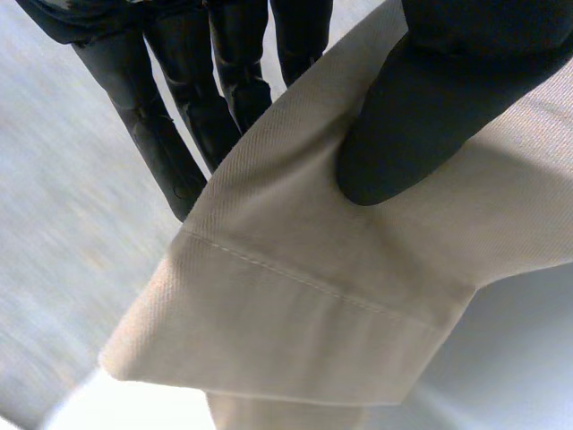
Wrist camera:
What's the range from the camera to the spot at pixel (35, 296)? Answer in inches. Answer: 21.9 in
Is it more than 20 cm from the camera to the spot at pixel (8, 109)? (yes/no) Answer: Yes
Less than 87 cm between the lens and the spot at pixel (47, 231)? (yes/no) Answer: Yes
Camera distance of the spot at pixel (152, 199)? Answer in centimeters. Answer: 60.6 cm
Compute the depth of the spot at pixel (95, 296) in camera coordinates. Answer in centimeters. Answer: 59.0 cm
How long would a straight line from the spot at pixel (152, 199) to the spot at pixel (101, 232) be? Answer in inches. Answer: 3.9 in
